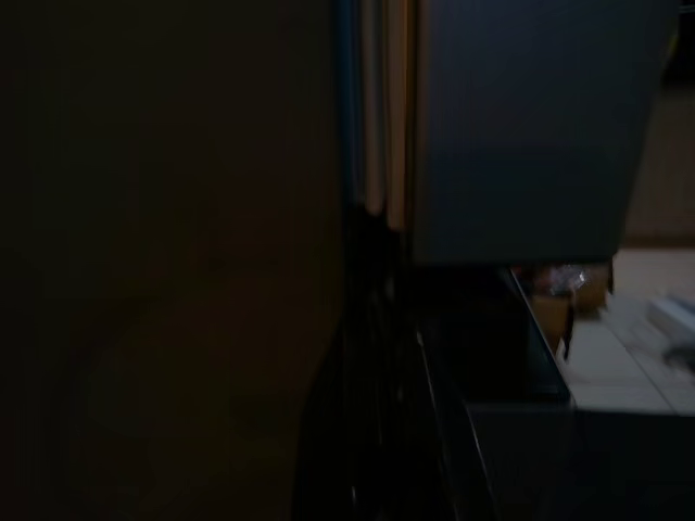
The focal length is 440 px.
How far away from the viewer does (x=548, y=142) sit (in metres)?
0.069

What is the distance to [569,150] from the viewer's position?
6.9cm

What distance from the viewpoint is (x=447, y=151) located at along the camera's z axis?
0.230 feet

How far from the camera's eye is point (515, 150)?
0.069 metres

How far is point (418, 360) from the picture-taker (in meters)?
0.071

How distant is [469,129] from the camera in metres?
0.069
